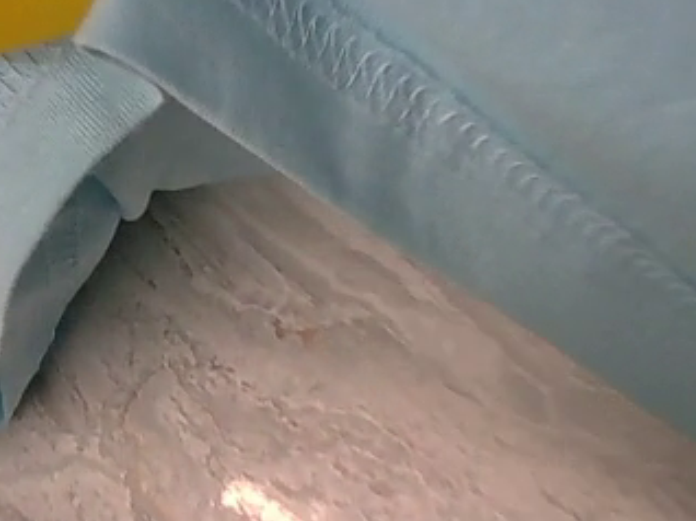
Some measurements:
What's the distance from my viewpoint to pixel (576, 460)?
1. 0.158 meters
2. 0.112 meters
1
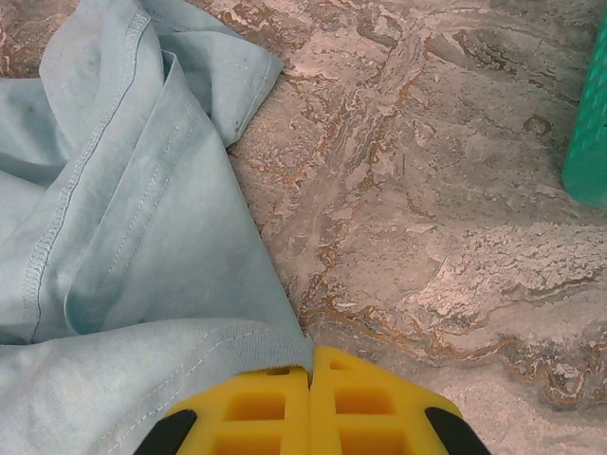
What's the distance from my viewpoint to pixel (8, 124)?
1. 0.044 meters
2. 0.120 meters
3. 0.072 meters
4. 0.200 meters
4
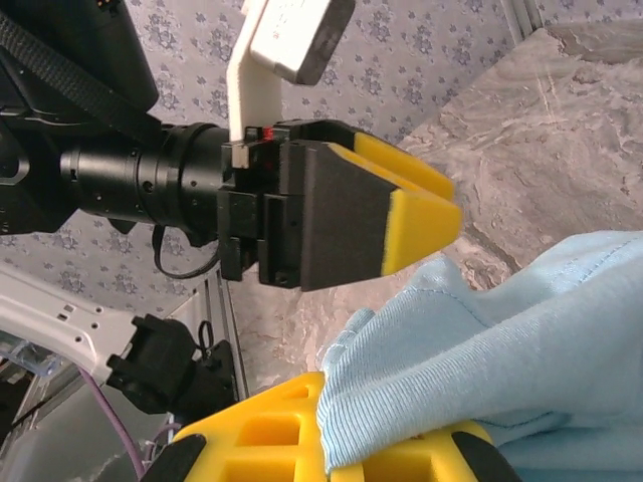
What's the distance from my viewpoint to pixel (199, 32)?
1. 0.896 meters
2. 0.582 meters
2
